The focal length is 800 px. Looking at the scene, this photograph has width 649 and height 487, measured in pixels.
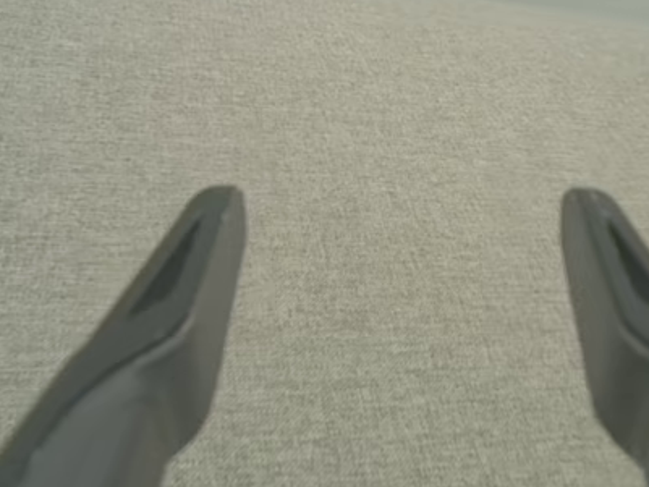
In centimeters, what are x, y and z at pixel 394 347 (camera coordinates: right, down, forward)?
(1.9, 2.7, 20.9)

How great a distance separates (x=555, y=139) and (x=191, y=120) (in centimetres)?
13.8

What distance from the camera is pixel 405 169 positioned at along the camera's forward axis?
267 millimetres

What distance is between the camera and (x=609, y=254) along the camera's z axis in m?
0.095

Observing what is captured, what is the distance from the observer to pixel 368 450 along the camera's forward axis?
7.35 inches

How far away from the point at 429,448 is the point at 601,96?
0.687ft

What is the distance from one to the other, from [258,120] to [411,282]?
83mm

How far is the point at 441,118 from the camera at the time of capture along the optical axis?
29.5 centimetres

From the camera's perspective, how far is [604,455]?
7.80 inches

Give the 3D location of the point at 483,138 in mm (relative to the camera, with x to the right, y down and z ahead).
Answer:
(59, -39, 290)

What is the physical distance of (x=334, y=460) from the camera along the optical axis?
0.184 meters

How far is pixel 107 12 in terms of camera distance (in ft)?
1.012

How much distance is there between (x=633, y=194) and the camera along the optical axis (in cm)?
28.2

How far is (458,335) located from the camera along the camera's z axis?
8.50 inches

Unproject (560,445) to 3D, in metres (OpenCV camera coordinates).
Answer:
(0.059, 0.050, 0.198)
